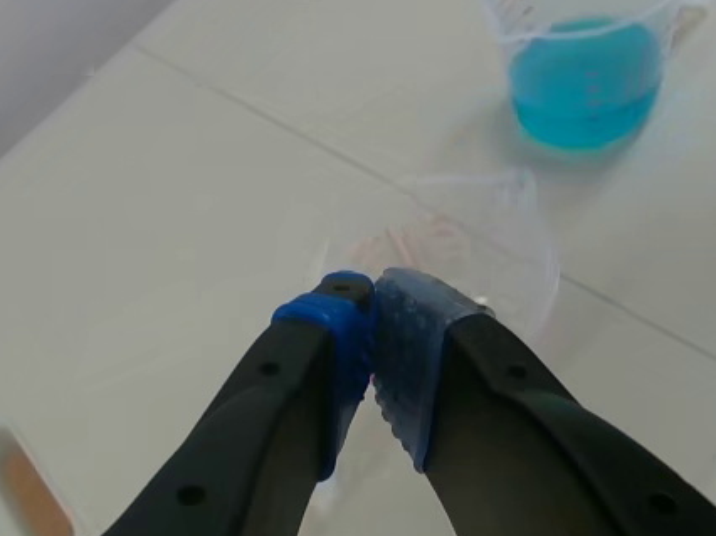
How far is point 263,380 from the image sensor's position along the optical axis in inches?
2.97

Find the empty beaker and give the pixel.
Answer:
(478, 246)

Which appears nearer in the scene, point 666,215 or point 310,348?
point 310,348

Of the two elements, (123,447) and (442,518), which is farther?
(123,447)

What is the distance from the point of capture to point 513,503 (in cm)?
7.1

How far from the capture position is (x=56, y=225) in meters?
0.461

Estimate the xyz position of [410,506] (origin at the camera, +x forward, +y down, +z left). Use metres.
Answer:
(0.292, 0.106, -0.023)

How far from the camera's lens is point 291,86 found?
0.467 metres

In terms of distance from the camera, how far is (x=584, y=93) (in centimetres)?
33.1

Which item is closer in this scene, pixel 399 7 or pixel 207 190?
pixel 207 190

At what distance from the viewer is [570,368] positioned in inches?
12.02

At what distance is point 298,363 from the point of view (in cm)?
7.8

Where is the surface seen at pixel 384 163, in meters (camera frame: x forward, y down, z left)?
(0.404, -0.063, -0.015)

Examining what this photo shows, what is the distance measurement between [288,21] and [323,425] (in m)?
0.471

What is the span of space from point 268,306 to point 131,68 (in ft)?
0.928

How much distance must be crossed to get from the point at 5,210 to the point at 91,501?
0.259 meters

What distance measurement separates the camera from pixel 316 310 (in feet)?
0.302

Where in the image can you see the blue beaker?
[585,69]

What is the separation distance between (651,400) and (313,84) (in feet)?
0.975
